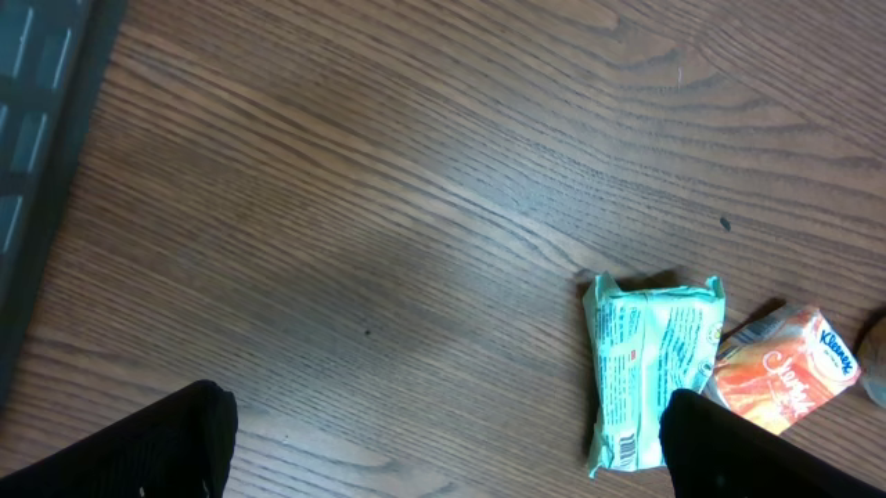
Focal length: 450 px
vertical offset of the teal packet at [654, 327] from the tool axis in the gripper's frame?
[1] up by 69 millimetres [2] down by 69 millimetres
2

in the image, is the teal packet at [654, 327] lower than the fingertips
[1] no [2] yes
1

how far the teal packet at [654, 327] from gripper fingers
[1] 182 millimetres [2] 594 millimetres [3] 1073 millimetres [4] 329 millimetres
1

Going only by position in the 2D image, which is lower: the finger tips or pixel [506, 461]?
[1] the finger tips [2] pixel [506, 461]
2

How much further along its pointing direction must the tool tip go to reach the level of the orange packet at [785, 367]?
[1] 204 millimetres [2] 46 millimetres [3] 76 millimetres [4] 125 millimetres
4

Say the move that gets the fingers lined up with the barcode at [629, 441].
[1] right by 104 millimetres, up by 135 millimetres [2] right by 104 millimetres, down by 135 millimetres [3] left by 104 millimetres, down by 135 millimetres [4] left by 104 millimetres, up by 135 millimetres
2

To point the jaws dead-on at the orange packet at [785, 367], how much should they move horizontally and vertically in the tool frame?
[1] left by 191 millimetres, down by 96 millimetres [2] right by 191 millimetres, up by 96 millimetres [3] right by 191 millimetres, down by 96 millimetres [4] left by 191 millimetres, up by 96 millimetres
3

